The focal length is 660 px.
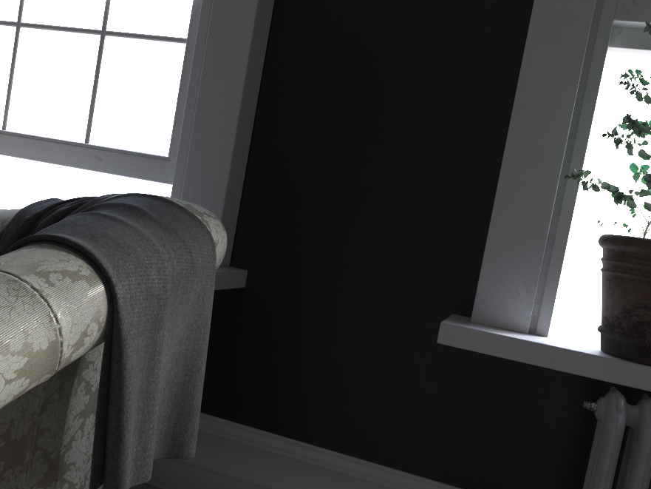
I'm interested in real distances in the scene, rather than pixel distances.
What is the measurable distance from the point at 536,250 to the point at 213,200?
1.13 metres

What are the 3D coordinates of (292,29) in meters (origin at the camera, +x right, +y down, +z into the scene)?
(-0.12, -0.79, 2.46)

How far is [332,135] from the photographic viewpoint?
7.88 ft

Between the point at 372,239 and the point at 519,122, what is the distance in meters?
0.63

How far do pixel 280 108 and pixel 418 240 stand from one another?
72cm

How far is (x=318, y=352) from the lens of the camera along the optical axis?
2.40m

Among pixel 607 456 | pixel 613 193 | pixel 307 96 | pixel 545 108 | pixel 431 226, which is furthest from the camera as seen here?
pixel 307 96

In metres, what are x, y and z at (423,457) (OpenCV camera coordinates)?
(0.34, 0.75, 2.27)

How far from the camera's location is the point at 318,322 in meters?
2.40

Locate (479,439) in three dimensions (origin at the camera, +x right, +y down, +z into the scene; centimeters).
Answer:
(53, 66, 222)

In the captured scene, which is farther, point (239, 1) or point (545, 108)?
point (239, 1)

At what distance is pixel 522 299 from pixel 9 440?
149 cm

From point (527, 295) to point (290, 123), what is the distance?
1.05m

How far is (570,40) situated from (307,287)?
1.19m

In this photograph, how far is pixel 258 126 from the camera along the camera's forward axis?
8.17 feet

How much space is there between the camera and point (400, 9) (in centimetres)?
234

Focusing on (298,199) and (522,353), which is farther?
(298,199)

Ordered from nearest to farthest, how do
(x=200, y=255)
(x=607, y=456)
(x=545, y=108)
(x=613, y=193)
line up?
1. (x=200, y=255)
2. (x=607, y=456)
3. (x=613, y=193)
4. (x=545, y=108)

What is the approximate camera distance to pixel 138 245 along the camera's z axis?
122cm

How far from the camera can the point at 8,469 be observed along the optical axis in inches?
48.5

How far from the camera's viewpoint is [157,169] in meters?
2.55

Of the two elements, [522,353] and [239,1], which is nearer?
[522,353]

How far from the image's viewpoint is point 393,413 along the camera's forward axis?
2.31 metres
